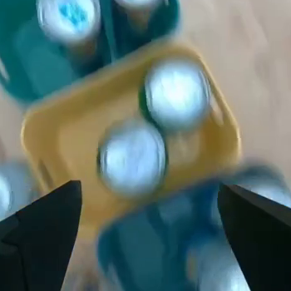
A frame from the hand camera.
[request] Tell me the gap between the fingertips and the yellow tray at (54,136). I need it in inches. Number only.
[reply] 9.5
